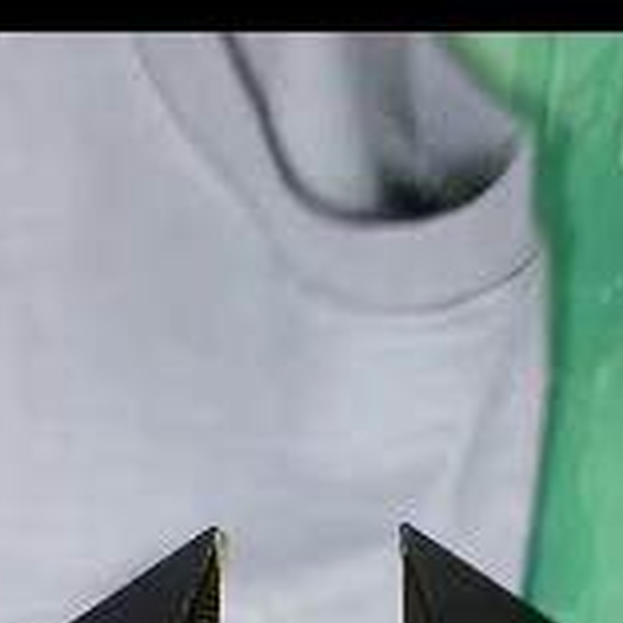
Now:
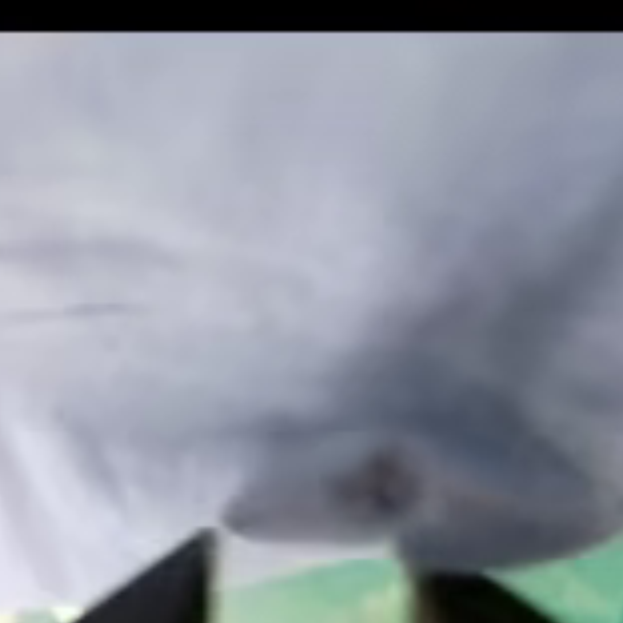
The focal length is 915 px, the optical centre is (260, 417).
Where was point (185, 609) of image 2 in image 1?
on the gripper
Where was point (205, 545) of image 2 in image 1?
on the gripper
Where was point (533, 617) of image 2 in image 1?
on the gripper
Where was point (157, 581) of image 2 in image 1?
on the gripper
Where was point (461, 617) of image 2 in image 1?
on the gripper
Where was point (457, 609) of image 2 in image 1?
on the gripper
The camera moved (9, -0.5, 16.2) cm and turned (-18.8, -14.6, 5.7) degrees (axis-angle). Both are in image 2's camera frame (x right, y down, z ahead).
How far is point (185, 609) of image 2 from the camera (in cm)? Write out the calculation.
Same point in image 1: it moves with the camera, so can't triangulate
Estimated depth: about 13.7 cm
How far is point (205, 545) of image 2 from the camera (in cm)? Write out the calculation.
Same point in image 1: it moves with the camera, so can't triangulate
Estimated depth: about 16.0 cm
